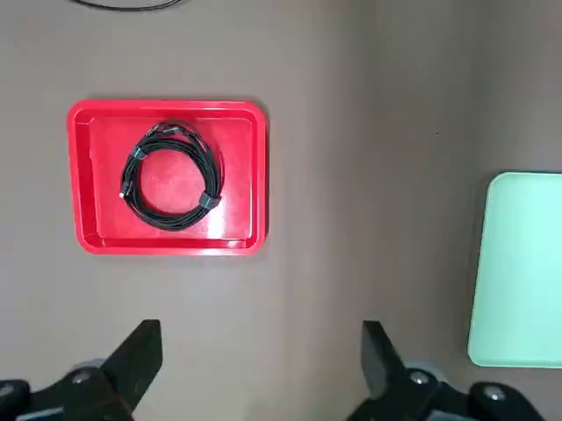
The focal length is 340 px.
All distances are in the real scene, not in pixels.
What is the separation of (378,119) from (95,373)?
23.14 inches

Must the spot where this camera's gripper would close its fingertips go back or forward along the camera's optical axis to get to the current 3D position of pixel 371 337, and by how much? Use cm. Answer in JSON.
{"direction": "back", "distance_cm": 3.4}

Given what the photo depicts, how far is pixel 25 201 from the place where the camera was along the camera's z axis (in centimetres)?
61.5

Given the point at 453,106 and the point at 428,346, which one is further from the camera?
the point at 428,346

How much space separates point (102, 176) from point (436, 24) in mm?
643

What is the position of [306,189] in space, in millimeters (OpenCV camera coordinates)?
(42, -48, 616)

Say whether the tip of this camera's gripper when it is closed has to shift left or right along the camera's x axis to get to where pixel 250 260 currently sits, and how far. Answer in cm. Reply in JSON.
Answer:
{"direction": "left", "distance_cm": 5.1}

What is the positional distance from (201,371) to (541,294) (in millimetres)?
674

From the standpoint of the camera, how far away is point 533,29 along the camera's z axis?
0.578 m

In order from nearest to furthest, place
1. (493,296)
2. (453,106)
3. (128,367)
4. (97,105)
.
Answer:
(128,367) → (97,105) → (453,106) → (493,296)

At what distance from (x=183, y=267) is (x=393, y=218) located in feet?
1.317

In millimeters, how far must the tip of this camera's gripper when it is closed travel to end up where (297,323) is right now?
524

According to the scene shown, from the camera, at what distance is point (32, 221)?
2.038ft

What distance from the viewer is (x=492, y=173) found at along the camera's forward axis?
61.3cm

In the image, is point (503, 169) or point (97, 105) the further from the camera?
point (503, 169)

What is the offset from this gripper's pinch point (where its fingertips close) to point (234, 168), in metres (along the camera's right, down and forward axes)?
(-0.077, -0.134, 0.456)

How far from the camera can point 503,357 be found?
665 mm

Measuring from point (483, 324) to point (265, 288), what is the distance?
0.428 m

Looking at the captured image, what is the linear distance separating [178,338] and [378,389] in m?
0.622

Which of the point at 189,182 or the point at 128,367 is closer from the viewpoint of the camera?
the point at 128,367

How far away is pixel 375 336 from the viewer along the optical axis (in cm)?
12.3

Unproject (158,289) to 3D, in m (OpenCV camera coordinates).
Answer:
(-0.235, 0.141, 0.643)

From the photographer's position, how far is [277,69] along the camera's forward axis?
0.584 meters

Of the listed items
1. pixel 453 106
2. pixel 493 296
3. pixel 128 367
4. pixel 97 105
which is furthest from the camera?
pixel 493 296

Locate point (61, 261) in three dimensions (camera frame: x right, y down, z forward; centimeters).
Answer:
(-41.5, 8.7, 63.3)

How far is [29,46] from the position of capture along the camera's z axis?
0.575m

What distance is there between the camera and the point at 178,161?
24.00 inches
